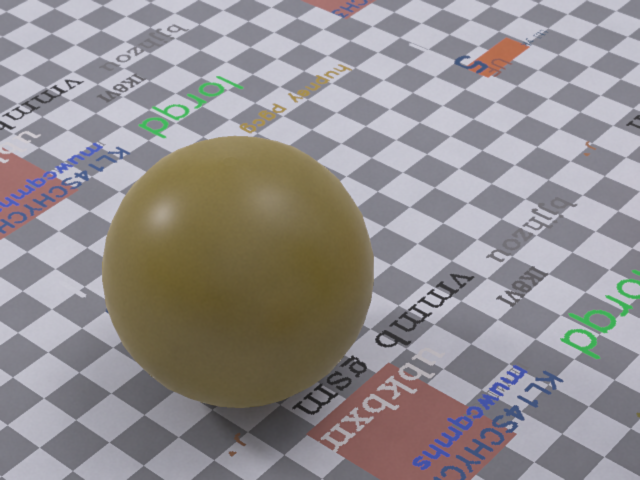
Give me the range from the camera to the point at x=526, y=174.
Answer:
49.1 cm.
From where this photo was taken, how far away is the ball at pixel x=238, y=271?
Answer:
Estimated at 36.4 cm.
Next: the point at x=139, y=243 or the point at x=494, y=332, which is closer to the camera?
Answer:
The point at x=139, y=243 is closest.
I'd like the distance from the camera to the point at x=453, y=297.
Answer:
Close to 44.5 cm.
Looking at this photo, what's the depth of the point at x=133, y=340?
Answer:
38.2 cm, roughly.
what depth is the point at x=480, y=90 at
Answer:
Depth: 53.0 cm.
